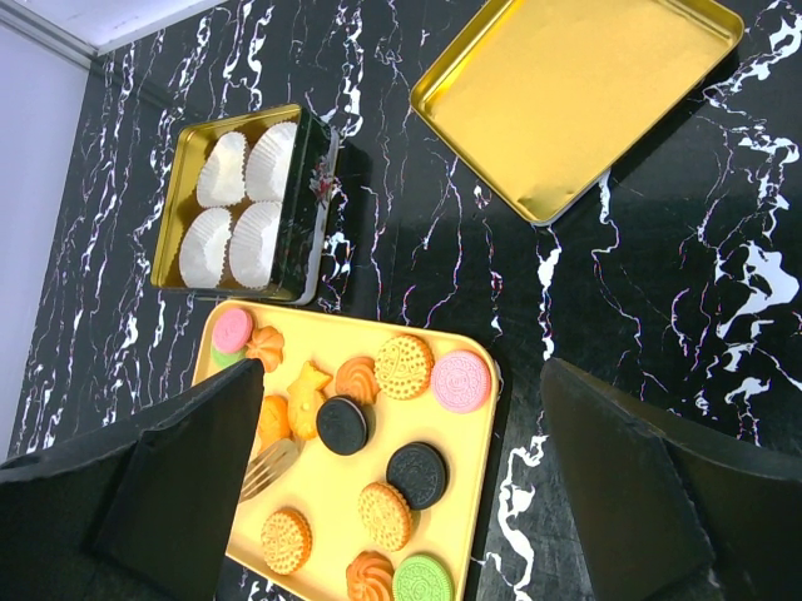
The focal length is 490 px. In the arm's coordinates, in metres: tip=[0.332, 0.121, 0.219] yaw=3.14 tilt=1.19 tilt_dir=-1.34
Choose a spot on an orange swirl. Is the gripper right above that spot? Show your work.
Orange swirl: pixel (369, 575)
Where the gripper would land: (559, 402)
Offset right in the picture ≈ -0.142 m
Offset up in the picture ≈ -0.118 m
Picture right, in the arm's axes = (cos(yaw), sin(yaw)) = (cos(3.14), sin(3.14)) = (-1.000, 0.002)
Picture up, in the arm's axes = (-sin(yaw), cos(yaw)) = (-0.002, -1.000)
Move = offset right * picture right + offset up * picture up = -0.142 * (-1.000, 0.002) + (-0.118) * (-0.002, -1.000) = (0.142, 0.118) m
New position = tip + move = (0.332, 0.121) + (0.142, 0.118) = (0.474, 0.239) m
Length of the move = sqrt(0.142^2 + 0.118^2) = 0.185 m
Lined up (within 0.02 m)? 0.185 >= 0.02, so no
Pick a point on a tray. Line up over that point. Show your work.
Tray: pixel (323, 482)
Where the gripper would land: (559, 402)
Offset right in the picture ≈ -0.193 m
Offset up in the picture ≈ -0.057 m
Picture right, in the arm's axes = (cos(yaw), sin(yaw)) = (cos(3.14), sin(3.14)) = (-1.000, 0.002)
Picture up, in the arm's axes = (-sin(yaw), cos(yaw)) = (-0.002, -1.000)
Move = offset right * picture right + offset up * picture up = -0.193 * (-1.000, 0.002) + (-0.057) * (-0.002, -1.000) = (0.193, 0.057) m
New position = tip + move = (0.332, 0.121) + (0.193, 0.057) = (0.525, 0.178) m
Length of the move = sqrt(0.193^2 + 0.057^2) = 0.201 m
Already lined up (within 0.02 m)? 0.201 >= 0.02, so no
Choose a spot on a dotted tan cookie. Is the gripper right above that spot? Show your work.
Dotted tan cookie: pixel (405, 359)
Where the gripper would land: (559, 402)
Offset right in the picture ≈ -0.107 m
Offset up in the picture ≈ 0.035 m
Picture right, in the arm's axes = (cos(yaw), sin(yaw)) = (cos(3.14), sin(3.14)) = (-1.000, 0.002)
Picture up, in the arm's axes = (-sin(yaw), cos(yaw)) = (-0.002, -1.000)
Move = offset right * picture right + offset up * picture up = -0.107 * (-1.000, 0.002) + 0.035 * (-0.002, -1.000) = (0.107, -0.035) m
New position = tip + move = (0.332, 0.121) + (0.107, -0.035) = (0.439, 0.086) m
Length of the move = sqrt(0.107^2 + (-0.035)^2) = 0.113 m
Lined up (within 0.02 m)? 0.113 >= 0.02, so no
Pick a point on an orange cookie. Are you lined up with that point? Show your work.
Orange cookie: pixel (382, 507)
Where the gripper would land: (559, 402)
Offset right in the picture ≈ -0.123 m
Offset up in the picture ≈ -0.069 m
Picture right, in the arm's axes = (cos(yaw), sin(yaw)) = (cos(3.14), sin(3.14)) = (-1.000, 0.002)
Picture up, in the arm's axes = (-sin(yaw), cos(yaw)) = (-0.002, -1.000)
Move = offset right * picture right + offset up * picture up = -0.123 * (-1.000, 0.002) + (-0.069) * (-0.002, -1.000) = (0.123, 0.069) m
New position = tip + move = (0.332, 0.121) + (0.123, 0.069) = (0.455, 0.190) m
Length of the move = sqrt(0.123^2 + 0.069^2) = 0.141 m
Lined up (within 0.02 m)? 0.141 >= 0.02, so no
